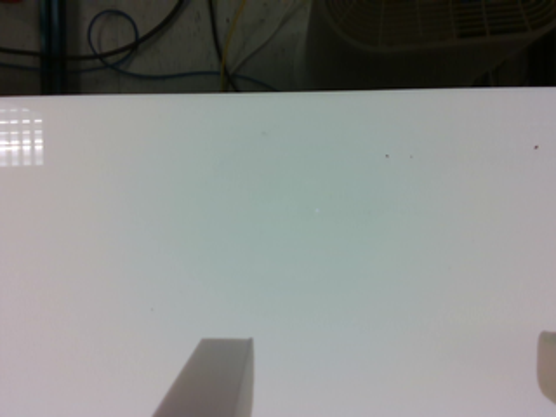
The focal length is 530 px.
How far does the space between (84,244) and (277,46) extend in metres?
1.022

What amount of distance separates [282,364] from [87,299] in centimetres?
11.7

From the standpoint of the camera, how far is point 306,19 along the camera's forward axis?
1.243 meters

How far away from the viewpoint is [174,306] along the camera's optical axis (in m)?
0.307

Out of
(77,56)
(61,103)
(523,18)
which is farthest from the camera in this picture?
(77,56)

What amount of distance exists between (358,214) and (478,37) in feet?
2.015

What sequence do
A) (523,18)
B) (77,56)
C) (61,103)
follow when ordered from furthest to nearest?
(77,56), (523,18), (61,103)

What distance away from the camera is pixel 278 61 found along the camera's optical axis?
124.4 cm

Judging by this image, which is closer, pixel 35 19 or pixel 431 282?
pixel 431 282

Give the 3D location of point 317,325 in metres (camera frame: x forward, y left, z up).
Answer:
(0.306, -0.022, -0.068)

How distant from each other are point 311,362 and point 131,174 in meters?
0.149

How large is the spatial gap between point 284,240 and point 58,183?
0.133 m

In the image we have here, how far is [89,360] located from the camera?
12.08 inches

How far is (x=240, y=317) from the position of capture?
30.7 centimetres

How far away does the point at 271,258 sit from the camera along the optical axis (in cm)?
30.6

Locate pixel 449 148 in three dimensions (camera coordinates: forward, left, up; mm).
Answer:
(306, -97, 34)

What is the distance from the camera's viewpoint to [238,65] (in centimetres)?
124.4

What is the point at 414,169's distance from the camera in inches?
12.06

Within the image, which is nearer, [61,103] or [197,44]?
[61,103]

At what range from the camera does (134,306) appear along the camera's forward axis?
1.006ft

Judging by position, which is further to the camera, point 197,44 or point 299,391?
point 197,44

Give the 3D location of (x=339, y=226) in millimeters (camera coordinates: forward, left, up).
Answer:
(306, -35, -11)

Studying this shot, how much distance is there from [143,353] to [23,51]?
1.157 metres
